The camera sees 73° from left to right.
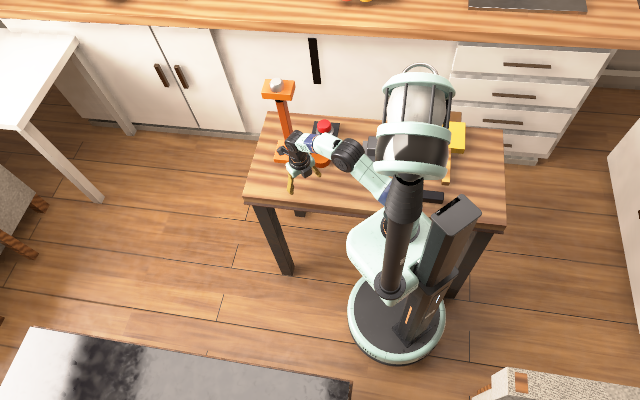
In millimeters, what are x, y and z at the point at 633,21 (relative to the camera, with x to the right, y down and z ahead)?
(1205, -686, 1662)

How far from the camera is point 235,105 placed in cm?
240.2

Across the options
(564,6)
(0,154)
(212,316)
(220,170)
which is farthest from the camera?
(0,154)

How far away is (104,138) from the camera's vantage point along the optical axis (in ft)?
9.11

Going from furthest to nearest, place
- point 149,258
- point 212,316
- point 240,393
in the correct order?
point 149,258
point 212,316
point 240,393

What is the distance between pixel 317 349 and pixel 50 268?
4.975 ft

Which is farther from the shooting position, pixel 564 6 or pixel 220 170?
pixel 220 170

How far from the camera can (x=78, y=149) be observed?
9.015 feet

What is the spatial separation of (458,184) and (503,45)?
0.72 metres

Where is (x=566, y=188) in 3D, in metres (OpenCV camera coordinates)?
(1.329, -0.062, 2.332)

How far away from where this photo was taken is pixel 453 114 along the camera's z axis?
163.0cm

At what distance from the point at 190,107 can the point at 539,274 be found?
2070mm

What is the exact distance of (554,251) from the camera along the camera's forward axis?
2.16 meters

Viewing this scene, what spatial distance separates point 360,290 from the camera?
1.93m

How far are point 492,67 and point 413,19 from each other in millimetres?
417

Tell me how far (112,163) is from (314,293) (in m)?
1.52

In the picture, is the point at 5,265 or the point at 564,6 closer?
the point at 564,6

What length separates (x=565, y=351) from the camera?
1.93 m

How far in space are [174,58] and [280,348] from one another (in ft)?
4.97

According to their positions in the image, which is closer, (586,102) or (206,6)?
(206,6)

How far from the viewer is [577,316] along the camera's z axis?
6.550ft

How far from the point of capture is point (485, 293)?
2083mm

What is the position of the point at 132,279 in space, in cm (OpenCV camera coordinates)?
(-98.3, 41.7, 226.8)
